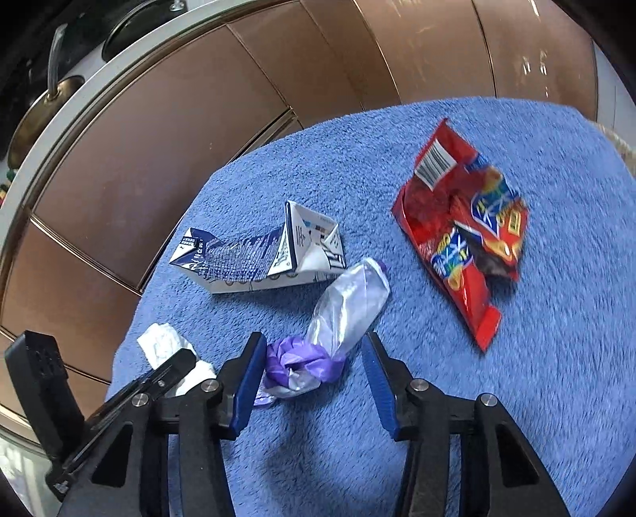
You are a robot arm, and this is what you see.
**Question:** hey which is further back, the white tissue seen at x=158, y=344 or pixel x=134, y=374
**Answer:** Pixel x=134, y=374

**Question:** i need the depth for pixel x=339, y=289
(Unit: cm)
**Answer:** About 12.6 cm

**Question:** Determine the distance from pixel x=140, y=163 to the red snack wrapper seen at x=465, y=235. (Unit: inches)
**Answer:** About 20.0 in

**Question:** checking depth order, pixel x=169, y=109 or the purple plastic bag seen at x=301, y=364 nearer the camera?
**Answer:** The purple plastic bag seen at x=301, y=364

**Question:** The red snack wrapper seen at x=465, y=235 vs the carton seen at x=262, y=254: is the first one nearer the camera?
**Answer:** Yes

